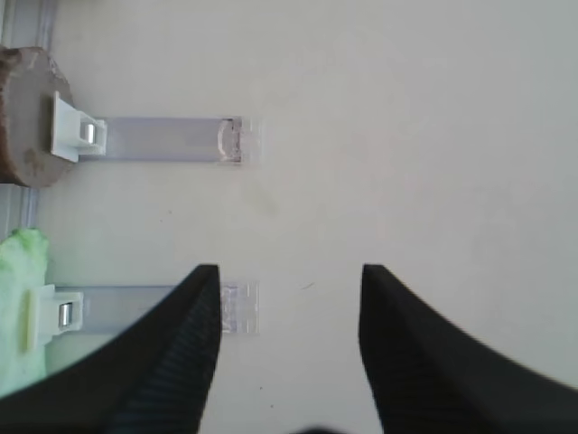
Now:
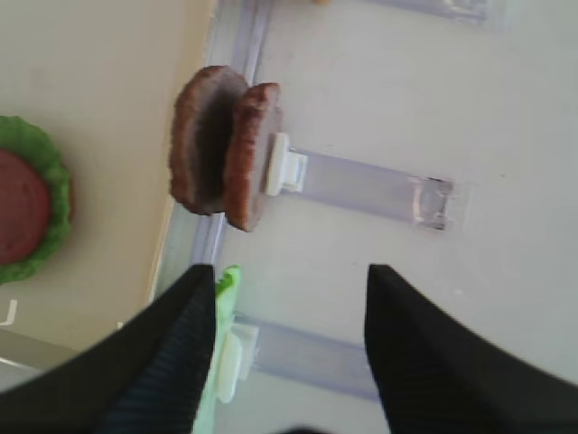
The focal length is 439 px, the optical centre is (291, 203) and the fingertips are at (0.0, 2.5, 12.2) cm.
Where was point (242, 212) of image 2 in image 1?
[8, 159]
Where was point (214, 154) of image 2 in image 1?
out of view
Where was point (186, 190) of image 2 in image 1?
out of view
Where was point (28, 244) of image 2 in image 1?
out of view
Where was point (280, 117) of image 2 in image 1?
[65, 86]
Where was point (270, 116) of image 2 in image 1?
[35, 75]
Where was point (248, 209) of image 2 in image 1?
[12, 156]
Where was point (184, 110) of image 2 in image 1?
out of view
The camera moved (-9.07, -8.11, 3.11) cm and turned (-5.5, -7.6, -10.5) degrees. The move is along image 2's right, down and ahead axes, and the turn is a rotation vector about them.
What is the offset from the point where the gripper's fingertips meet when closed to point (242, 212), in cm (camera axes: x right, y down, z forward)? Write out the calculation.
In image 1: (8, 159)
Lens distortion: small
With the camera's turn undone = (8, 159) rotated by (5.5, 7.6, 10.5) degrees = (95, 77)
Parallax in x = 95 − 242 = -147 px
Pixels from centre = 95 − 291 = -196 px
Depth = (focal length × move right − pixels from centre × move ahead) ÷ parallax = (439 × (-9.07) − (-196) × 3.11) ÷ (-147) = (-3981.73 − (-609.56)) ÷ (-147) = -3372.17 ÷ (-147) = 22.9 cm
Right of the camera = (x − centre x) × depth ÷ focal length = (242 − 291) × 22.9 ÷ 439 = -2.6 cm
Down from the camera = (y − centre y) × depth ÷ focal length = (212 − 203) × 22.9 ÷ 439 = 0.5 cm
From the fingertips = (right, down, depth) − fingertips = (-2.6, 0.5, 22.9) − (0.0, 2.5, 12.2) = (-2.6, -2.0, 10.7) cm
Between the fingers? no
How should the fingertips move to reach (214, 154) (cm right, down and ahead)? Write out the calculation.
In image 1: out of view, so can't triangulate
Depth ≈ 26.0 cm
Right of the camera = (x − centre x) × depth ÷ focal length = (214 − 291) × 26.0 ÷ 439 = -4.6 cm
Down from the camera = (y − centre y) × depth ÷ focal length = (154 − 203) × 26.0 ÷ 439 = -2.9 cm
From the fingertips = (right, down, depth) − fingertips = (-4.6, -2.9, 26.0) − (0.0, 2.5, 12.2) = (-4.6, -5.4, 13.8) cm
Between the fingers? no
